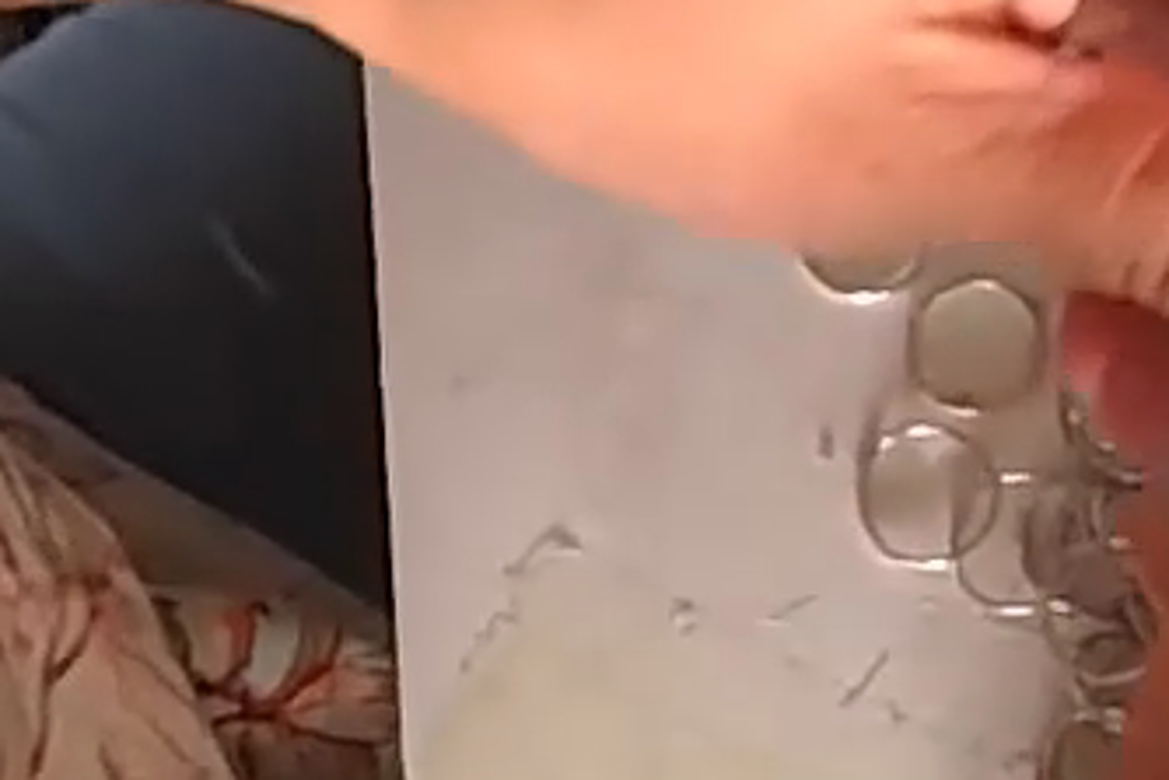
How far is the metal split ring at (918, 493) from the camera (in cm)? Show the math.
Endpoints: (922, 416), (922, 572)
Real size ~ 2.7 cm
Apparent size = 572 - 416 = 156 px
Focal length ~ 2000 px
Distance = focal length * real size / apparent size = 2000 * 2.7 / 156 = 34.6 cm
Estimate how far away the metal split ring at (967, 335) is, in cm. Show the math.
Endpoints: (905, 343), (1044, 343)
Real size ~ 2.4 cm
Apparent size = 1044 - 905 = 139 px
Distance = focal length * real size / apparent size = 2000 * 2.4 / 139 = 34.5 cm
